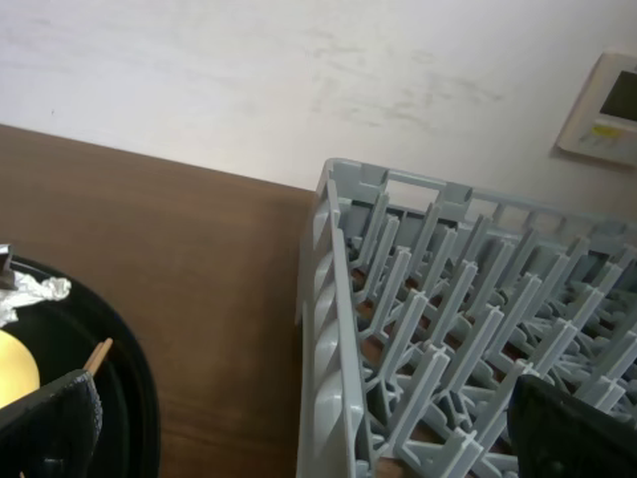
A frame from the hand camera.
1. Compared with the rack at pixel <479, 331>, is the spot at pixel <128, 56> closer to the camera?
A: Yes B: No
B
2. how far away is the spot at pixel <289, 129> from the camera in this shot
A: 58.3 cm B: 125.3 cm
A
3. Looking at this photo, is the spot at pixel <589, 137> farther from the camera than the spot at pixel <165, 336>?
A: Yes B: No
A
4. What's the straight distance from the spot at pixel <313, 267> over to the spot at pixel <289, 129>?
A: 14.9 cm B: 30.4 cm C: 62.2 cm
B
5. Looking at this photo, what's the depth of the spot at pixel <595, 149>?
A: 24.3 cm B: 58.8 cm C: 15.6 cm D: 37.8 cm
B
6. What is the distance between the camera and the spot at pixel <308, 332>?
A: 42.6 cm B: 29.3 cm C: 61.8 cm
B
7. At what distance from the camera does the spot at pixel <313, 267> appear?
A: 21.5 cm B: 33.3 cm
B
